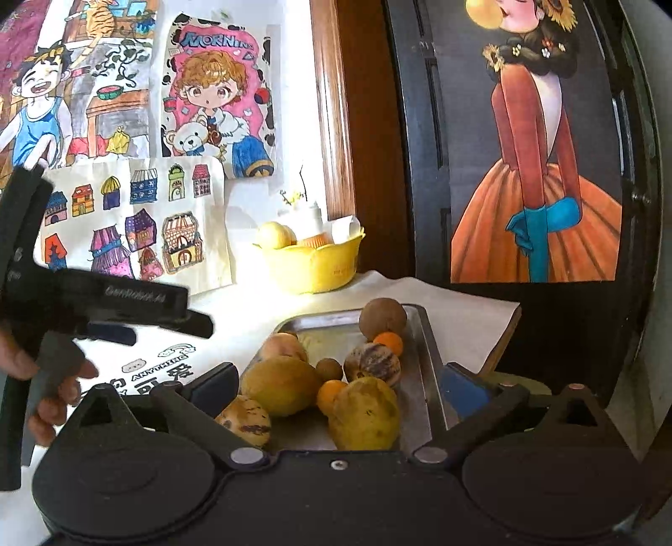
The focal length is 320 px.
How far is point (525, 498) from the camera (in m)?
0.040
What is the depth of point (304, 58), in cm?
58.3
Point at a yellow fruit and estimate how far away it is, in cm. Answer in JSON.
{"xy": [365, 419], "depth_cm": 19.0}
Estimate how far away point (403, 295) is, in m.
0.529
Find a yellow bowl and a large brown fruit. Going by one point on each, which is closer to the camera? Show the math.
Yellow bowl: at (299, 270), depth ≈ 53.2 cm
Large brown fruit: at (381, 315), depth ≈ 34.8 cm
Comparison: 34.8 < 53.2
Answer: large brown fruit
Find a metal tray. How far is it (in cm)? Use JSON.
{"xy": [325, 334], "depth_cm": 41.3}
